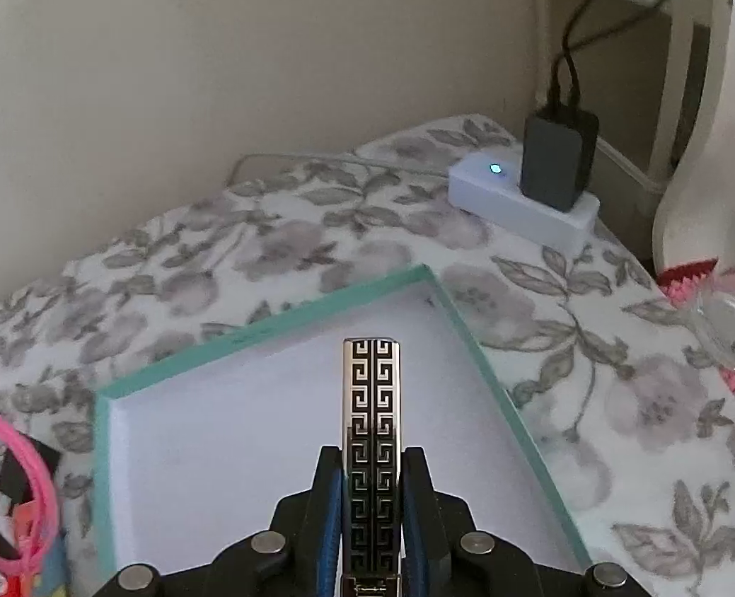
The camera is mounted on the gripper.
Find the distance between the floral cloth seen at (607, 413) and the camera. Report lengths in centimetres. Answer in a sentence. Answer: The floral cloth seen at (607, 413) lies at roughly 20.9cm from the camera.
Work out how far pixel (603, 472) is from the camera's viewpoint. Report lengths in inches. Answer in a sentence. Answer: Pixel (603, 472) has a depth from the camera of 7.4in.
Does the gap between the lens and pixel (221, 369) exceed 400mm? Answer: no
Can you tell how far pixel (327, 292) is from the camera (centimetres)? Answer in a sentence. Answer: From where the picture was taken, pixel (327, 292) is about 30.0cm away.
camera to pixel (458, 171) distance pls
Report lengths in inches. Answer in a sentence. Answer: Pixel (458, 171) lies at roughly 12.7in from the camera.
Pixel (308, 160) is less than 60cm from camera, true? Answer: yes
